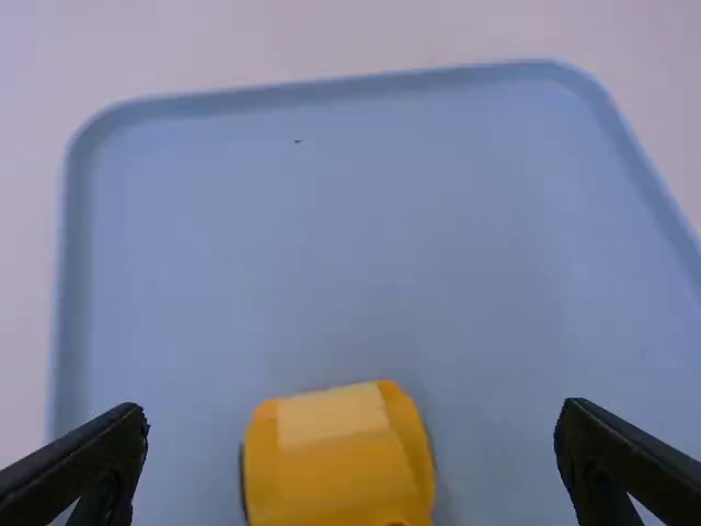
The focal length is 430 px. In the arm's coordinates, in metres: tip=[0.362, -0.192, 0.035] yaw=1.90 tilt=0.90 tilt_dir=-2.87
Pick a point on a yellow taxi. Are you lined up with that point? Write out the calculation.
Yellow taxi: pixel (341, 471)
Spot straight below the gripper: (346, 438)
Gap right in the image ~ -0.002 m
Gap up in the image ~ -0.009 m
Image right, in the arm's axes = (cos(yaw), sin(yaw)) = (cos(1.90), sin(1.90)) = (-0.323, 0.946)
Image up, in the arm's axes = (-sin(yaw), cos(yaw)) = (-0.946, -0.323)
Move = gap right * image right + gap up * image up = -0.002 * (-0.323, 0.946) + (-0.009) * (-0.946, -0.323) = (0.009, 0.001) m
Goal = tip + move = (0.362, -0.192) + (0.009, 0.001) = (0.371, -0.191) m
Distance to move = sqrt(0.009**2 + 0.001**2) = 0.009 m
Lined up (within 0.02 m)? 0.009 < 0.02, so yes
